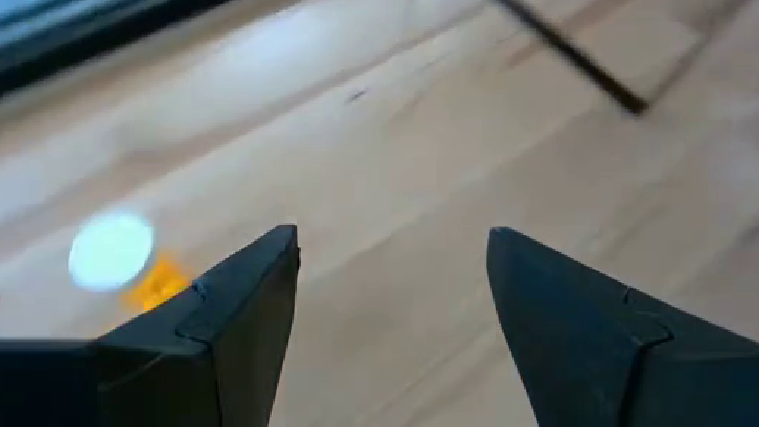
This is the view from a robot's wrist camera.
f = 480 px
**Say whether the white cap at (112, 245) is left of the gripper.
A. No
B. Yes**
B. Yes

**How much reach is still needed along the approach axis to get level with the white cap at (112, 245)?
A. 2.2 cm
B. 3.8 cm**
B. 3.8 cm

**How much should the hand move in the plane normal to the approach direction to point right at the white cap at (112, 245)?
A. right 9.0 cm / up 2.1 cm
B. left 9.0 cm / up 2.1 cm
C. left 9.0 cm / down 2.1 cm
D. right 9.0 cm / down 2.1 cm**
C. left 9.0 cm / down 2.1 cm

